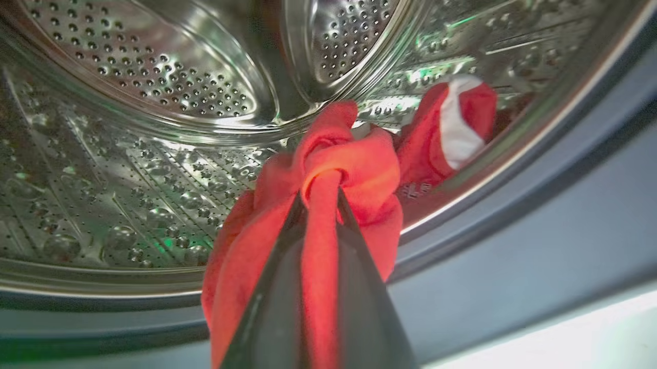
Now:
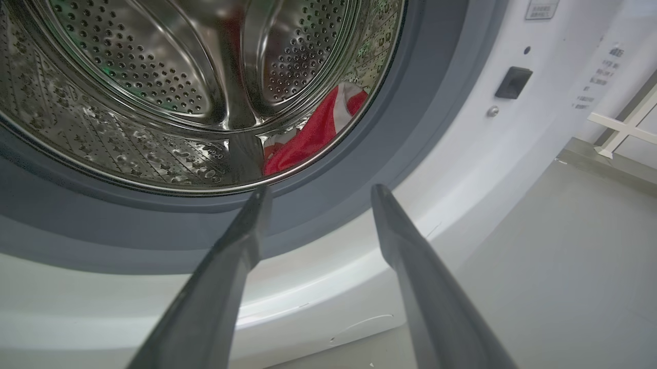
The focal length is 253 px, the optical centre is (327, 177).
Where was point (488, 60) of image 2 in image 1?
out of view
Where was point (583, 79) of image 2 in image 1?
out of view
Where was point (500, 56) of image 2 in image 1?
out of view
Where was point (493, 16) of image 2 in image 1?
out of view
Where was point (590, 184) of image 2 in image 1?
out of view
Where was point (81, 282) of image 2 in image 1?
out of view
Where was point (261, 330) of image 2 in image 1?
out of view
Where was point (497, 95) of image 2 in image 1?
out of view
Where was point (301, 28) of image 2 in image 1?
out of view
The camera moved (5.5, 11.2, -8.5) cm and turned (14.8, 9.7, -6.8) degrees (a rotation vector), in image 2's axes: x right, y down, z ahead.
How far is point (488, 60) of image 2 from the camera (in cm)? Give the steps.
In image 1: out of view, so can't triangulate
Estimated depth ≈ 16.2 cm
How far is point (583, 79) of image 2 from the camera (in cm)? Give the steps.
In image 1: out of view, so can't triangulate
Estimated depth ≈ 17.0 cm
